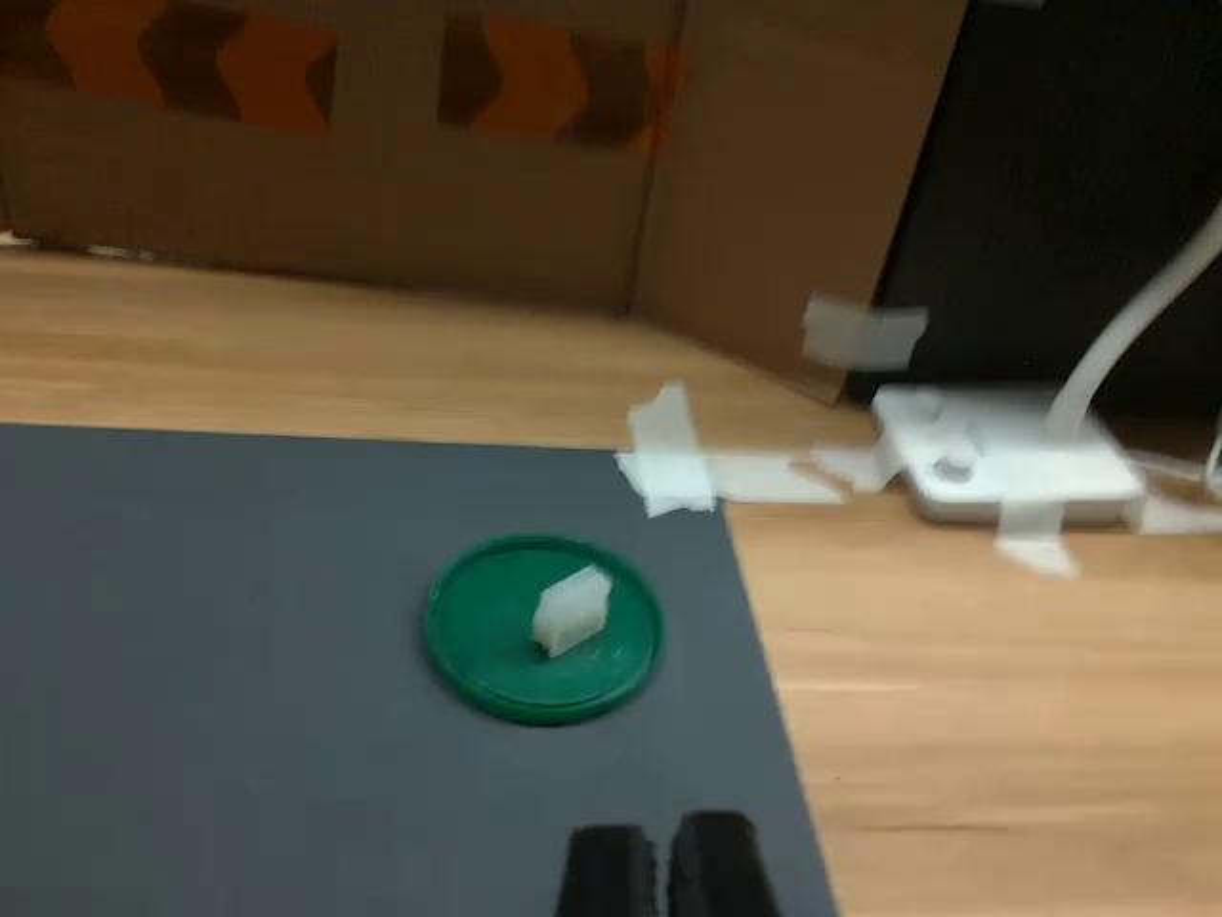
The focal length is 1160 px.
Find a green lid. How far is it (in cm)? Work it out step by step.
Position in the image: (487, 627)
Endpoints: (424, 629), (661, 629)
Span in the image = 661 - 424 = 237 px
Actual span ≈ 8.6 cm
Distance from the camera = focal length × actual span / span in the image = 1160 × 8.6 / 237 = 42.1 cm
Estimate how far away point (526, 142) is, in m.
0.552
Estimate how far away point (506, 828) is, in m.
0.352
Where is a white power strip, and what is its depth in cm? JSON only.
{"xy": [1003, 455], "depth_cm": 52.4}
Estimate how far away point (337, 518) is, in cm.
45.1
